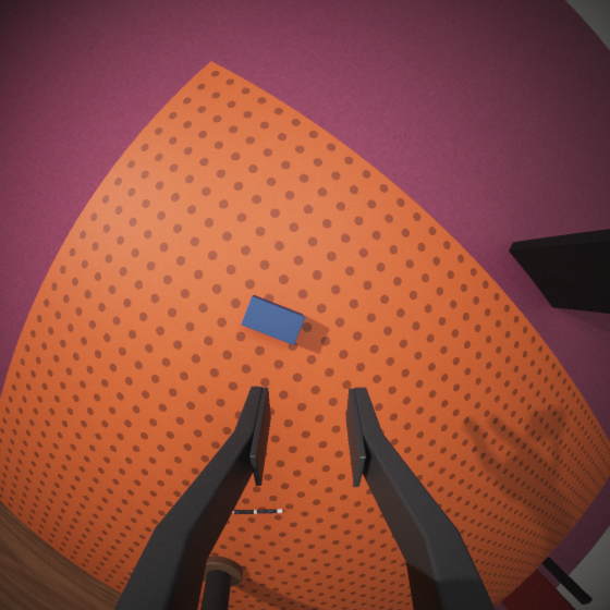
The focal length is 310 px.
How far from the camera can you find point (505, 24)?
1199 mm

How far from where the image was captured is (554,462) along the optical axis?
0.506m

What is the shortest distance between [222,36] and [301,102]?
1.884ft

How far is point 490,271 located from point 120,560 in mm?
1668

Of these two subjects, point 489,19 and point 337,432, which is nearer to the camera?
point 337,432

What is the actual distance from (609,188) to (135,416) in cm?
278.2

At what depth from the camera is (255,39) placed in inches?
42.86

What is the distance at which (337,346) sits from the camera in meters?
0.431

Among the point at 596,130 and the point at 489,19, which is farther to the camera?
the point at 596,130

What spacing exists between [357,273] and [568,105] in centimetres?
234.1

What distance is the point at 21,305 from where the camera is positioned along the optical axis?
1.065 metres

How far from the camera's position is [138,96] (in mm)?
1059

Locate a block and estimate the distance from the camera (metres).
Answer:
[272, 319], 0.375 metres

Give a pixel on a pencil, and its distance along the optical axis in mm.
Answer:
(257,511), 432 mm

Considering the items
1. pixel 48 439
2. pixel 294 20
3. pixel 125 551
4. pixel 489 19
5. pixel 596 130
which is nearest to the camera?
pixel 48 439

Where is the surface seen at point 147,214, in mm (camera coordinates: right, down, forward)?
(-223, -129, 392)

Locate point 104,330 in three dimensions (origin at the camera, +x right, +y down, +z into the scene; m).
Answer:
(-0.298, 0.038, 0.396)

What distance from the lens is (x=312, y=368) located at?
0.430 m

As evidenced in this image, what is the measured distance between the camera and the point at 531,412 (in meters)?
0.481
